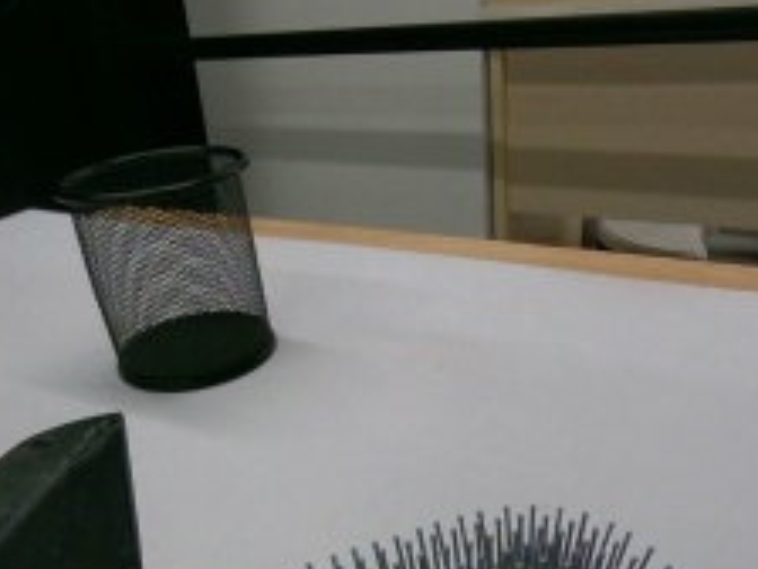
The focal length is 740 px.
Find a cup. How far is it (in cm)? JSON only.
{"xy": [157, 204], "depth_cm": 31.7}
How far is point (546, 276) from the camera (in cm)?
45.0
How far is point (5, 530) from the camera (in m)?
0.066
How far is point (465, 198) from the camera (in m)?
1.579
